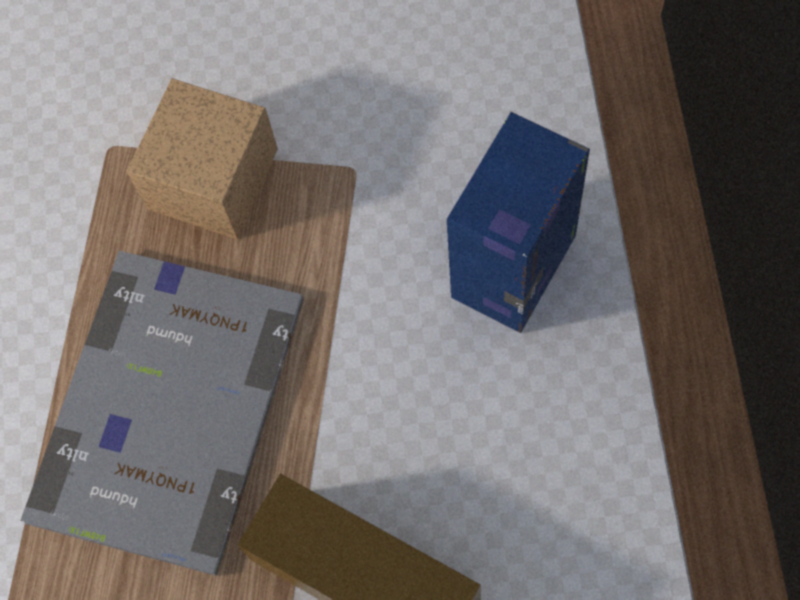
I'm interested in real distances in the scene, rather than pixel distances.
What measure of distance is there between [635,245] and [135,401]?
1177 millimetres

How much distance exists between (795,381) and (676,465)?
1.019ft

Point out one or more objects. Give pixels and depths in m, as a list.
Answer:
- box (203, 158): 1.096 m
- book (165, 412): 1.091 m

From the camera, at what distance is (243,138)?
3.609 ft

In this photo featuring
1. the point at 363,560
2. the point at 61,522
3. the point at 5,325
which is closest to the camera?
the point at 363,560

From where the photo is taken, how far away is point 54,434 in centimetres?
108.9

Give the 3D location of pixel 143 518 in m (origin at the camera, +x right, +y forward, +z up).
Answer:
(-0.196, 1.062, -0.167)

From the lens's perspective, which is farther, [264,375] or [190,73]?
[190,73]

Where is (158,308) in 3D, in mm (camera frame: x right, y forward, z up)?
(-195, 1121, -7)

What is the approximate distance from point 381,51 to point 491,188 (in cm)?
27.7

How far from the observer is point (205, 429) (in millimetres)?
1084

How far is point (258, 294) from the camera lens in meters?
1.121

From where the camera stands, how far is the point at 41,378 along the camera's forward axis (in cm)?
111.9

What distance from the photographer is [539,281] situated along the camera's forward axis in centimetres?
106.7

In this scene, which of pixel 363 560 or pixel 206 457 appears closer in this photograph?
pixel 363 560

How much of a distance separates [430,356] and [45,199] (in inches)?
13.97

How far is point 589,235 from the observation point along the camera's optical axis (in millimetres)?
1136

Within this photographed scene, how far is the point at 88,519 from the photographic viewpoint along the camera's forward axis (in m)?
1.064
